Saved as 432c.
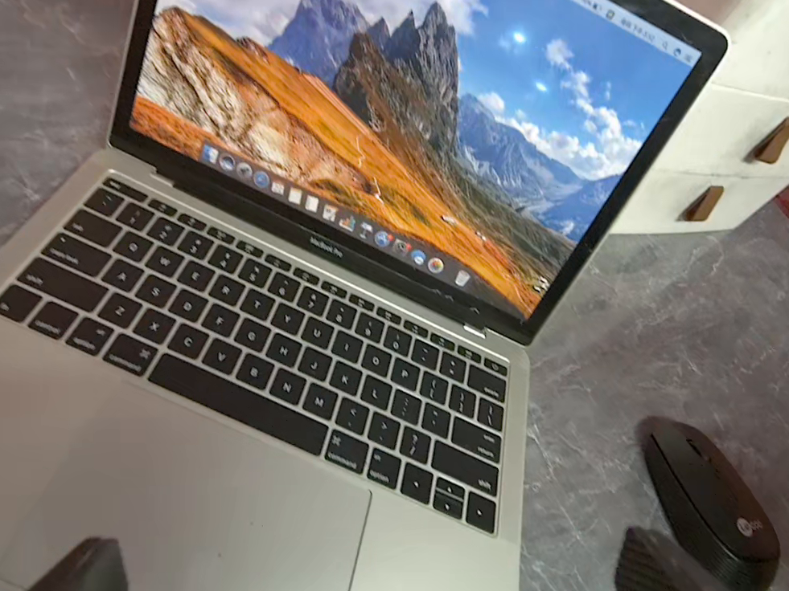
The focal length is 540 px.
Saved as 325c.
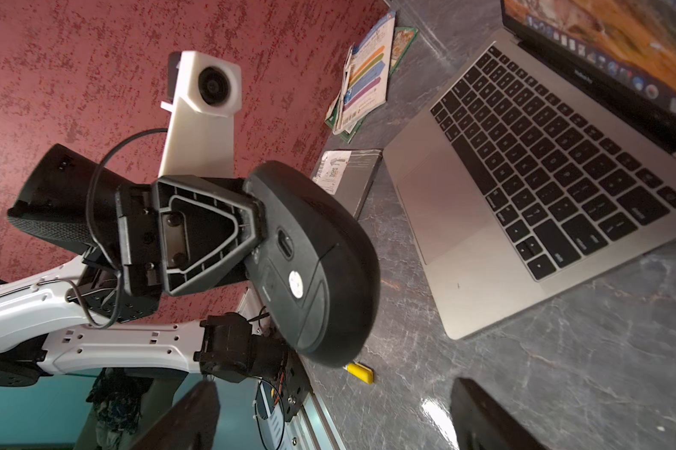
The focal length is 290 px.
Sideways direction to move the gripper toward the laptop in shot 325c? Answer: right
